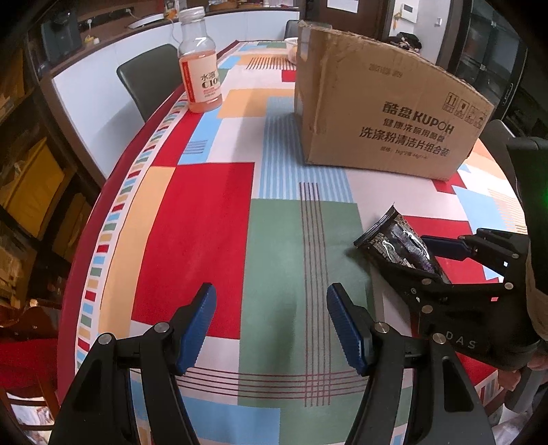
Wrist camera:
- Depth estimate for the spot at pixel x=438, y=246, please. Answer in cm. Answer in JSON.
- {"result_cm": 14.4}
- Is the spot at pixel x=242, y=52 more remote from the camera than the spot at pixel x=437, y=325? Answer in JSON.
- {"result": true}
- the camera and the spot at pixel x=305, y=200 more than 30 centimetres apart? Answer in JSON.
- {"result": false}
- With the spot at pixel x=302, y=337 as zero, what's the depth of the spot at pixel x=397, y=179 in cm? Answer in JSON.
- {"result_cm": 8.4}
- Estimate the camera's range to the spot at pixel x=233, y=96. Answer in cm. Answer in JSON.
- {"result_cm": 33.7}
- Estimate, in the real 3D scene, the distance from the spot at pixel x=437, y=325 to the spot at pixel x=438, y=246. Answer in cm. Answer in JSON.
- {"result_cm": 10.3}
